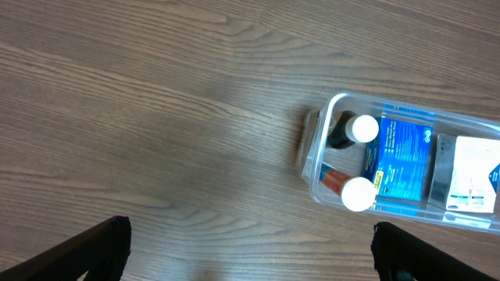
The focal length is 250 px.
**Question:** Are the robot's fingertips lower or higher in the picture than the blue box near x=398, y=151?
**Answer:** Lower.

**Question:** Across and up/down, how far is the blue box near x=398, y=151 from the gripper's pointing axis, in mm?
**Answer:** Right by 208 mm, down by 96 mm.

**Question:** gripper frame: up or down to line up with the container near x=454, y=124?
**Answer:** Down.

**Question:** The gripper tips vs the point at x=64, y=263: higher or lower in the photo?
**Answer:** Higher.

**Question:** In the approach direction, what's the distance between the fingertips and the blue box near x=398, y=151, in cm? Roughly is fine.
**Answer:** 24 cm.

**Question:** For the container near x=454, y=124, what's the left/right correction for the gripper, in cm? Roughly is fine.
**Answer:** Right by 26 cm.

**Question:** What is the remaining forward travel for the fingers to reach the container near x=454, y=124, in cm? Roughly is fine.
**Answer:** 22 cm.

